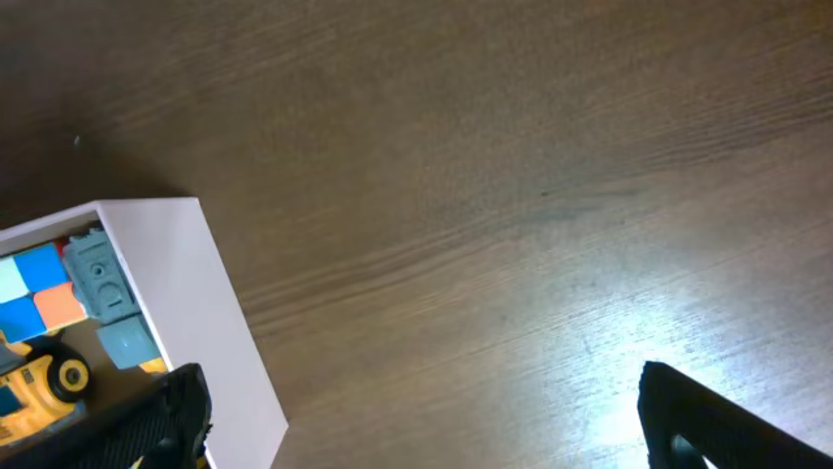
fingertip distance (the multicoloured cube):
27.4 centimeters
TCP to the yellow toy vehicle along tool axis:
13.2 centimeters
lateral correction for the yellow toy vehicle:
left
